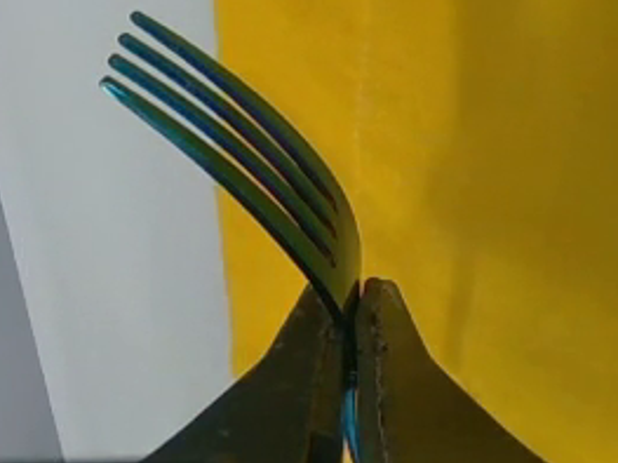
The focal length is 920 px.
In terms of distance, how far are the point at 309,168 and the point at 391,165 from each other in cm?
3.7

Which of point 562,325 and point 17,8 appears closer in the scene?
point 562,325

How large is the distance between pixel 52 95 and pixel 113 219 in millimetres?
43

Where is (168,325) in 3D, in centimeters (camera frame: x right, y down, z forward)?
(-4.3, 2.9, 28.7)

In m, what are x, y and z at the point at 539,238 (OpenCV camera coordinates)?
(0.038, 0.001, 0.149)

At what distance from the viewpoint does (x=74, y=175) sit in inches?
11.67

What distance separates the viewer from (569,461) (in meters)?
0.17

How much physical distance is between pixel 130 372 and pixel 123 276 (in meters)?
0.05

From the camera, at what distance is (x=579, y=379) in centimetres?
15.5

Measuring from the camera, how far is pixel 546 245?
14.8 cm

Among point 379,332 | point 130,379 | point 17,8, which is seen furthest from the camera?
point 130,379

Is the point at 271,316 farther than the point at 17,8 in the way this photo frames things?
No

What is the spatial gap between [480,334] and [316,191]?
0.170ft

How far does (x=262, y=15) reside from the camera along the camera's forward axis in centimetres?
18.3

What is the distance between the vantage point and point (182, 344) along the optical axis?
284 mm

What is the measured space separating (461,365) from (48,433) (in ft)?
1.32

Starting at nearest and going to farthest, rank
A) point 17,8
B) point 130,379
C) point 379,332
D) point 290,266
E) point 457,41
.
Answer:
point 379,332, point 457,41, point 290,266, point 17,8, point 130,379

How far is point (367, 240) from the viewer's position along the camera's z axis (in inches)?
7.29

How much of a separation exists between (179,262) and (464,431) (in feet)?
0.60

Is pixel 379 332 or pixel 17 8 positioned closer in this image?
pixel 379 332

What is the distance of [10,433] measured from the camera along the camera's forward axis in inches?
20.46

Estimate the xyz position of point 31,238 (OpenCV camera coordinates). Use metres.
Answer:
(-0.107, 0.002, 0.360)

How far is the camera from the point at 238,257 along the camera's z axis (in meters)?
0.23
